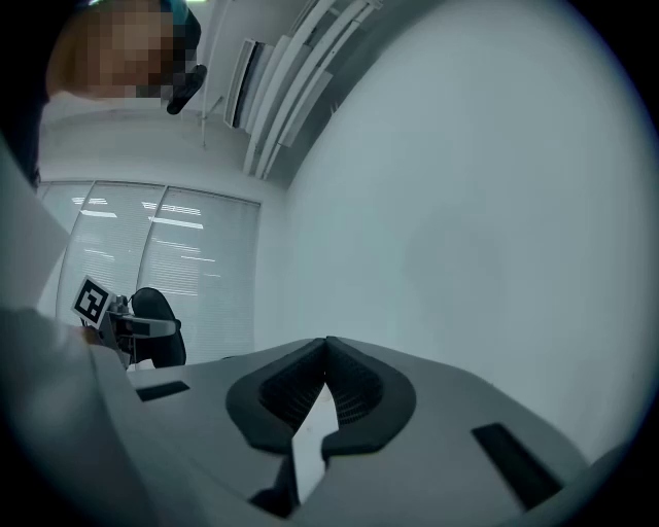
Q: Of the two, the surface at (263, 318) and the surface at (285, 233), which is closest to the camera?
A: surface at (263, 318)
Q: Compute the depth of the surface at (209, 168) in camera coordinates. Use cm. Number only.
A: 146
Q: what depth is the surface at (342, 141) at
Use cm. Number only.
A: 86
